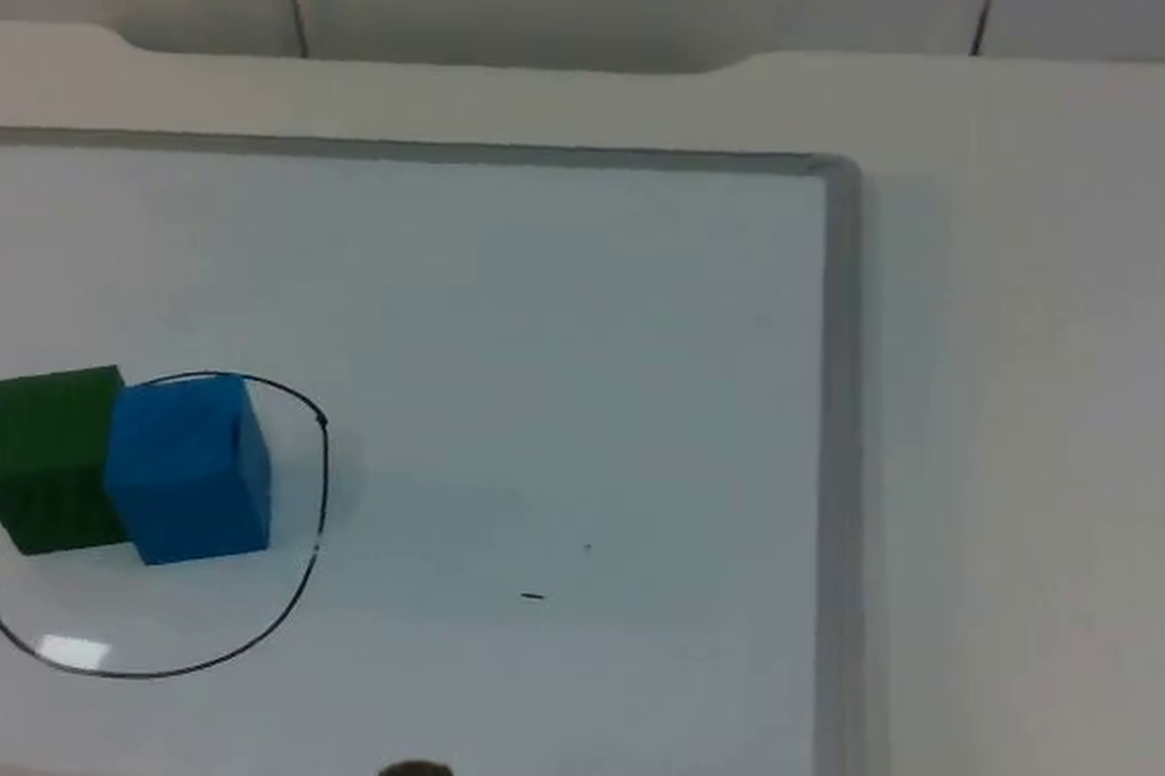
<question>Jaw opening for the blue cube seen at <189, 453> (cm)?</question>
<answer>6.4cm.</answer>
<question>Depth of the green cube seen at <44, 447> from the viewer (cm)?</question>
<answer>45.5cm.</answer>
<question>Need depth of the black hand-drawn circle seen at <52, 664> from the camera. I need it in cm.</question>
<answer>45.7cm.</answer>
